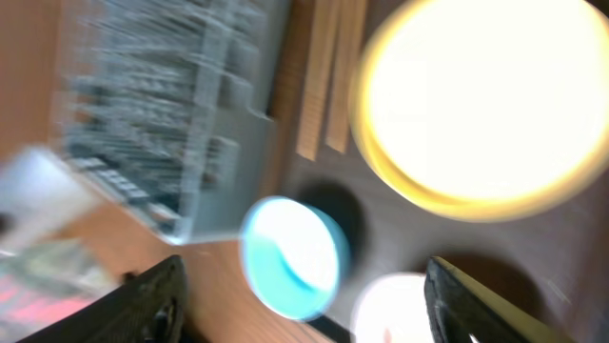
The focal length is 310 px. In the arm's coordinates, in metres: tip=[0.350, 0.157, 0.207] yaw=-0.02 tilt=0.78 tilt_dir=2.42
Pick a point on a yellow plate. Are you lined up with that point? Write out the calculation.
Yellow plate: pixel (466, 209)
Where the gripper would land if lowered straight down: (452, 220)
Gap right in the picture ~ 0.013 m
Gap up in the picture ~ 0.011 m
Picture right, in the arm's axes = (cos(yaw), sin(yaw)) = (cos(-0.02), sin(-0.02)) = (1.000, -0.020)
Picture up, in the arm's axes = (-sin(yaw), cos(yaw)) = (0.020, 1.000)
Move = gap right * picture right + gap up * picture up = 0.013 * (1.000, -0.020) + 0.011 * (0.020, 1.000) = (0.013, 0.011) m
Target = tip + move = (0.350, 0.157) + (0.013, 0.011) = (0.363, 0.168) m
Length of the move = sqrt(0.013**2 + 0.011**2) = 0.017 m
Lined up (within 0.02 m)? 0.017 < 0.02, so yes
